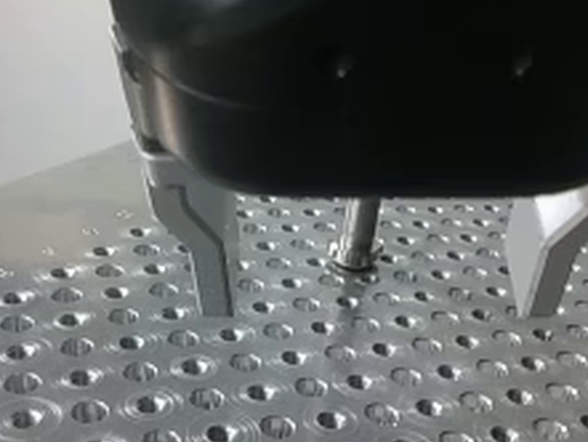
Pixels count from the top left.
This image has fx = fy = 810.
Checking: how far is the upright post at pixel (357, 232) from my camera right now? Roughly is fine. 277 mm
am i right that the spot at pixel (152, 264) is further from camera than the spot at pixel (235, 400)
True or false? True
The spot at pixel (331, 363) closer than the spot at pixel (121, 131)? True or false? True
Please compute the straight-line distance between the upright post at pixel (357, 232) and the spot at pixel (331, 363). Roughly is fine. 65 mm
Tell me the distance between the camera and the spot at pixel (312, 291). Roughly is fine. 262 mm
